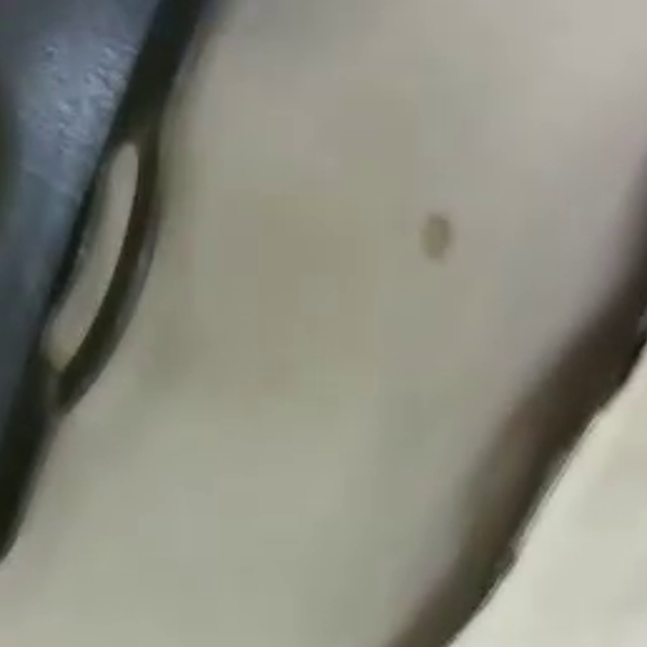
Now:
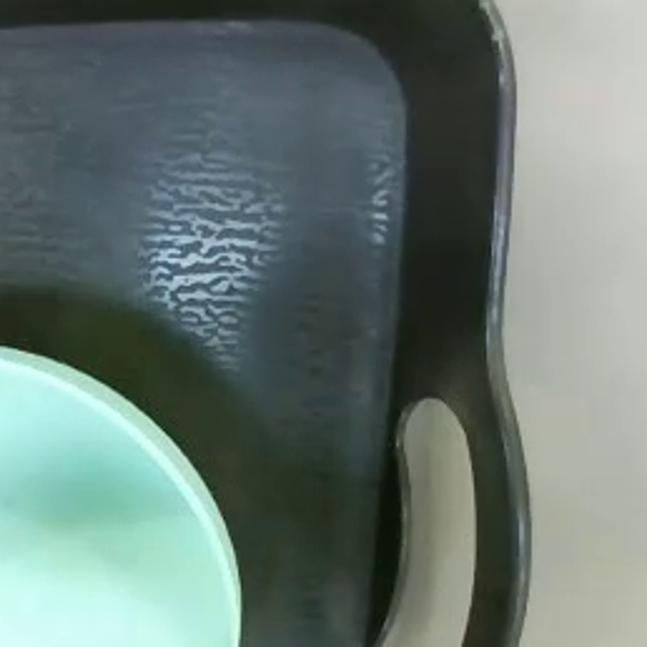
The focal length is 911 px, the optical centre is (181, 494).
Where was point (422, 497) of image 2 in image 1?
[109, 212]
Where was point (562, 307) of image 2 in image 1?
[243, 113]
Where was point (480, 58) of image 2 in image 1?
out of view
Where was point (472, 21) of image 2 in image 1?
out of view
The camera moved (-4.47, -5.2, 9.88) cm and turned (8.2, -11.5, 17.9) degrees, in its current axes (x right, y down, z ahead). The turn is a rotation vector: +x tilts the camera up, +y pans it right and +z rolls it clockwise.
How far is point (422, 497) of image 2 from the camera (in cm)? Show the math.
Same point in image 1: (109, 212)
Lens distortion: too large to triangulate
Depth ≈ 22.0 cm
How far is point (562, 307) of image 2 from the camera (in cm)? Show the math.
Same point in image 1: (243, 113)
Lens distortion: too large to triangulate
Depth ≈ 19.8 cm
